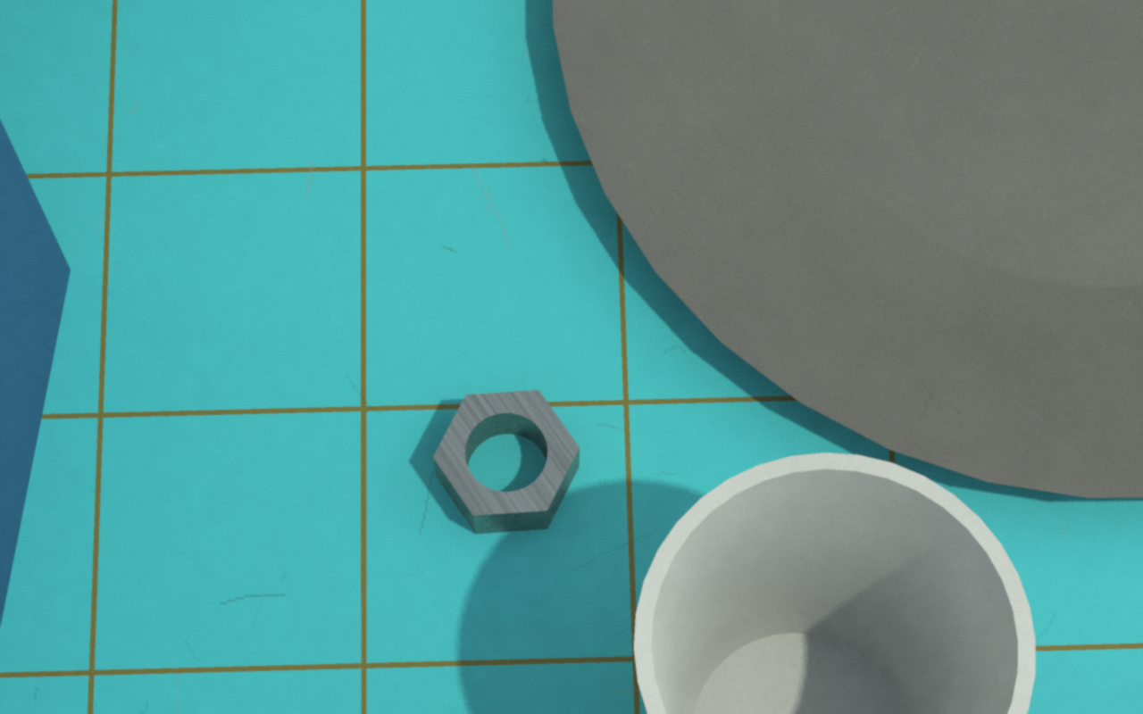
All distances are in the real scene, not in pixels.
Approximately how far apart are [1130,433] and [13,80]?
0.819ft

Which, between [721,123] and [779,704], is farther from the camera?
[721,123]

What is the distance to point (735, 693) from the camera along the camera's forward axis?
532 millimetres

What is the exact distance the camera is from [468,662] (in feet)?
1.76

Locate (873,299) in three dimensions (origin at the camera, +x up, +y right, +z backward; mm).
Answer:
(12, 63, -554)

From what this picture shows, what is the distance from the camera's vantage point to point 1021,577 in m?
0.54

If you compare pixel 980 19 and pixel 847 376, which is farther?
pixel 980 19

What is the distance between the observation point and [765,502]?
47.6 cm

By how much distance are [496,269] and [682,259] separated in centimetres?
4.2

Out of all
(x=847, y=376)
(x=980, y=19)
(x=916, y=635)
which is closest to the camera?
(x=916, y=635)

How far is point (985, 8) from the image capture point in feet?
1.92

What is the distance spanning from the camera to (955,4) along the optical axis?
584 millimetres

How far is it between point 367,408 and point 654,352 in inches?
2.41

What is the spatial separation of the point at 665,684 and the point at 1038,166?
0.522ft

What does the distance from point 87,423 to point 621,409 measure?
0.11 meters

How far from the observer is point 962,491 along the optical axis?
551 mm

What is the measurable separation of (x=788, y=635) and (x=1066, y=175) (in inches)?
4.65

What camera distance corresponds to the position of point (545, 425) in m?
0.54

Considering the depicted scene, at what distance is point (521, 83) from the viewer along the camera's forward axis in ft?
1.91

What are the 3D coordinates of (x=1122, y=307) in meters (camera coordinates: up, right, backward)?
(0.010, 0.115, -0.558)

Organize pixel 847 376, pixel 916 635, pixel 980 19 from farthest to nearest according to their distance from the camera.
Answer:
pixel 980 19
pixel 847 376
pixel 916 635

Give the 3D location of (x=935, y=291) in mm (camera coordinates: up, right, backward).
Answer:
(14, 76, -557)
